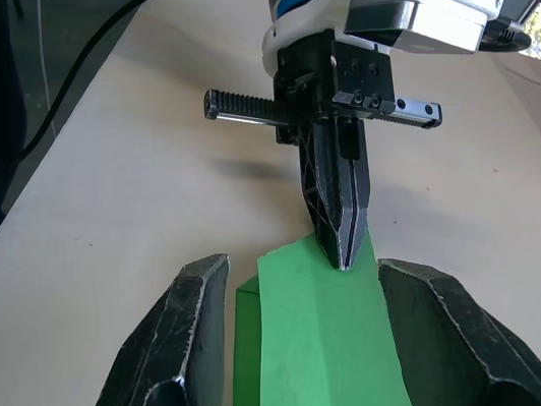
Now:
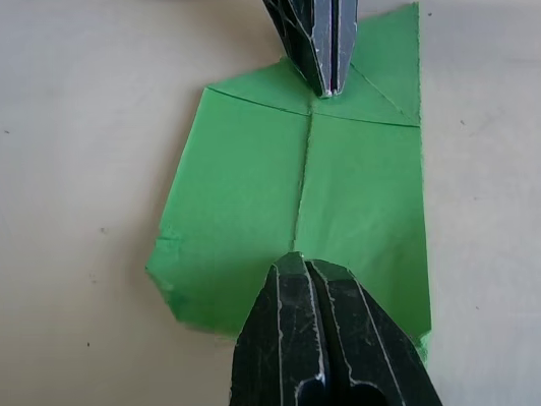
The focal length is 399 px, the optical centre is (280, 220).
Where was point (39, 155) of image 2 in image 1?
[129, 263]
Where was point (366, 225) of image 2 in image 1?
[355, 362]
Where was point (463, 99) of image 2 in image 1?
hidden
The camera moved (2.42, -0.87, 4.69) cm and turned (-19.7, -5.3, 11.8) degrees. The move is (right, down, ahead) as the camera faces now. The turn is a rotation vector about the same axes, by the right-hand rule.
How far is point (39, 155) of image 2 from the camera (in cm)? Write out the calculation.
Match in image 1: (129, 263)
Lens distortion: small
Without the rotation = (129, 263) rotated by (19.7, 5.3, -11.8) degrees = (166, 152)
Parallax in x = 166 - 39 = 127 px
Pixels from centre = 166 - 280 = -114 px
Depth = (focal length · move right - pixels from centre · move ahead) / parallax = (399 · 2.42 - (-114) · 4.69) / 127 = (965.58 - (-534.66)) / 127 = 1500.24 / 127 = 11.8 cm
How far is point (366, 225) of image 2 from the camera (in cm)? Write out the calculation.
Match in image 1: (355, 362)
Lens distortion: small
Without the rotation = (355, 362) rotated by (19.7, 5.3, -11.8) degrees = (402, 200)
Parallax in x = 402 - 366 = 36 px
Pixels from centre = 402 - 280 = 122 px
Depth = (focal length · move right - pixels from centre · move ahead) / parallax = (399 · 2.42 - 122 · 4.69) / 36 = (965.58 - 572.18) / 36 = 393.4 / 36 = 10.9 cm
